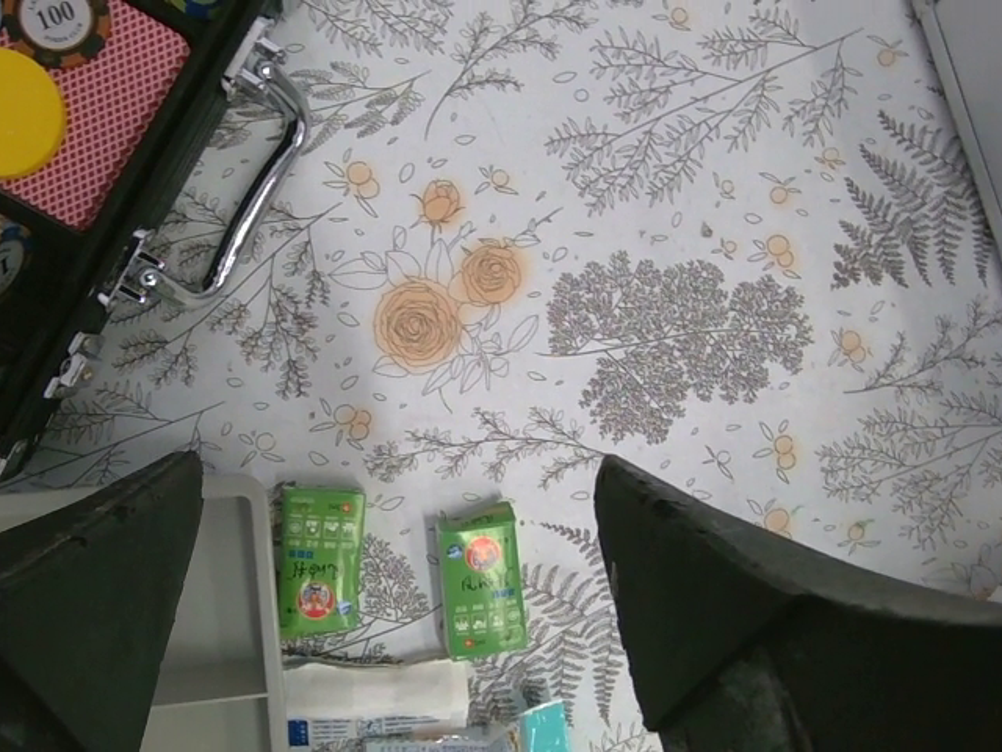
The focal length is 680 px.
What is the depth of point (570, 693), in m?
0.314
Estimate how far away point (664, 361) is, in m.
0.316
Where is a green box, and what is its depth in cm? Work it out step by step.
Location: (479, 547)
Opposite edges: (474, 517), (489, 654)
Apparent size = √((489 - 474)² + (654 - 517)²) = 138 px
Physical size ≈ 6.0 cm
Distance from the camera = focal length × physical size / apparent size = 680 × 6.0 / 138 = 29.6 cm
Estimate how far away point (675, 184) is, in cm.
31.5
